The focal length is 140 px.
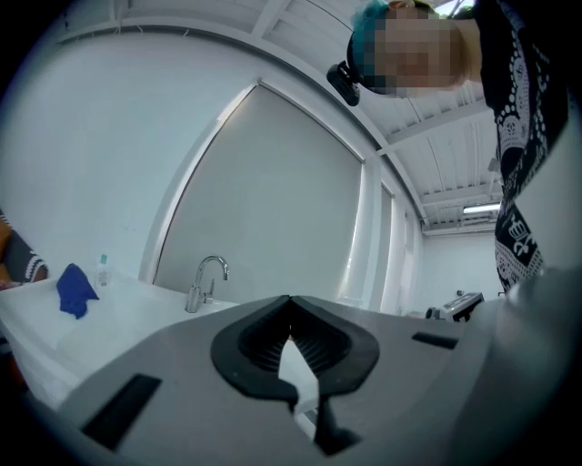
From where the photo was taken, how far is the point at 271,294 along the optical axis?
89.4 centimetres

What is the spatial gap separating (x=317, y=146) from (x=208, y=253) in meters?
1.330

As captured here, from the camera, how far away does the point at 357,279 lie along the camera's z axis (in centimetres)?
126.5

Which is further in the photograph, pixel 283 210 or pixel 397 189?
pixel 397 189

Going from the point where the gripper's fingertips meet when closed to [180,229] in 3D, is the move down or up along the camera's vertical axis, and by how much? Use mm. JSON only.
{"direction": "up", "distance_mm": 55}

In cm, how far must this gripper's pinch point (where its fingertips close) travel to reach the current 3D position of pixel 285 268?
88.5

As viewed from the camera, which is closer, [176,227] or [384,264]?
[176,227]

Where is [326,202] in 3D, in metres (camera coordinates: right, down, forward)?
(0.353, -0.256, 1.237)

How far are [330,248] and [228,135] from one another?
4.054 ft

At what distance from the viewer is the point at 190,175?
0.673 m

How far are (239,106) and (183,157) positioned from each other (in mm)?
736

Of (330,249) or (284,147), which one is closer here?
(284,147)

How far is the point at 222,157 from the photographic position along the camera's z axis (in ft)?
2.552

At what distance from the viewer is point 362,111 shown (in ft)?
3.749

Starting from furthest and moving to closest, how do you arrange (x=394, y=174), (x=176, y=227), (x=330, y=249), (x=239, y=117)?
1. (x=394, y=174)
2. (x=330, y=249)
3. (x=239, y=117)
4. (x=176, y=227)

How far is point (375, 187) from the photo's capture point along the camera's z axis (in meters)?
1.472

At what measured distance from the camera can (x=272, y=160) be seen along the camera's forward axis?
964 mm

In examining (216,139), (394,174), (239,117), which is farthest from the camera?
(394,174)

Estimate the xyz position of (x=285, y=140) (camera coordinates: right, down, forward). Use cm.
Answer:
(-3.2, -75.5, 103.9)

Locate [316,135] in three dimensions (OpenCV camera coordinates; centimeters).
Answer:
(29.3, -99.5, 125.6)

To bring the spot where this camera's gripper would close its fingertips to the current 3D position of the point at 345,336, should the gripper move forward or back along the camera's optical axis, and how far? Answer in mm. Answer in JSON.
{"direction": "back", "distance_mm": 60}

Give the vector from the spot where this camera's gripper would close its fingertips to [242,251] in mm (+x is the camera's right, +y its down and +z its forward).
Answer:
(-294, 79, 703)

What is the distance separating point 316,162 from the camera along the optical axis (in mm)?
1210

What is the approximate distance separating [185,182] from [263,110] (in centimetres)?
89.7

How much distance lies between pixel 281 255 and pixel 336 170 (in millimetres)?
1058

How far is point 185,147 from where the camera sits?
1.706 ft

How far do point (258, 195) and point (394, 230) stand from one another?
2300 mm
